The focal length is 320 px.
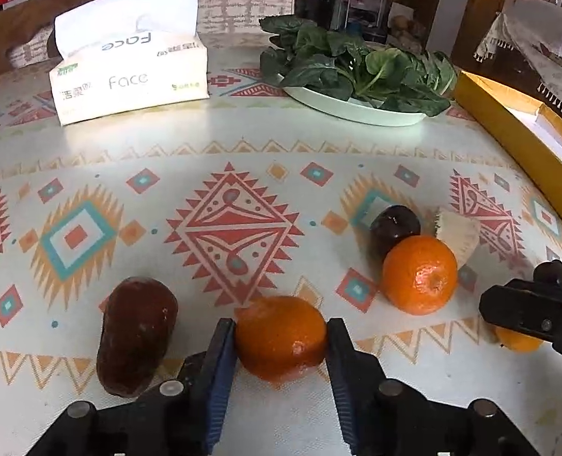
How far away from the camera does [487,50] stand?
1266mm

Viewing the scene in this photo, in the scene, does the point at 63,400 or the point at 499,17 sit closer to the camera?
the point at 63,400

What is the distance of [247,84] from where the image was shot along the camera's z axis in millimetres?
301

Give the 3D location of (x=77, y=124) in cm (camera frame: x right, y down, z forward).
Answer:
(-18.3, -9.6, 23.3)

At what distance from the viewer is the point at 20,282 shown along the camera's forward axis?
0.128 metres

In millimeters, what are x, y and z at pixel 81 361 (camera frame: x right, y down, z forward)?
(-87, 57, 109)

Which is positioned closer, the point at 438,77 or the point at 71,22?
the point at 71,22

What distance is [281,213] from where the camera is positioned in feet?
0.593

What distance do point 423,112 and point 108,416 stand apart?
0.299m

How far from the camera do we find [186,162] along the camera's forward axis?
0.204 m

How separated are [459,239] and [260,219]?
10.8 cm

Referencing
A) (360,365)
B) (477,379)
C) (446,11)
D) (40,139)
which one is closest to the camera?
(360,365)

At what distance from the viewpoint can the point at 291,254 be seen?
0.162 meters

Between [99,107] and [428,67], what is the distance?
0.313m

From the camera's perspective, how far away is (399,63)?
0.239 metres

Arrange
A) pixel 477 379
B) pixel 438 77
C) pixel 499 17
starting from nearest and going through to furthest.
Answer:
pixel 477 379
pixel 438 77
pixel 499 17

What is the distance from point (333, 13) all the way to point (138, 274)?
13.051 feet

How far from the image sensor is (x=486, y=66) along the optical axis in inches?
51.86

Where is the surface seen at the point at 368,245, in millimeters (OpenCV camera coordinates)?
(48, 10, 171)

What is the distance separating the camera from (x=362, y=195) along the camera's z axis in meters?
0.200

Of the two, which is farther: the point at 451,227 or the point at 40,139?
the point at 40,139

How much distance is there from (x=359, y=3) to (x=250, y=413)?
401.7 cm

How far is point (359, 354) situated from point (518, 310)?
3.24 inches
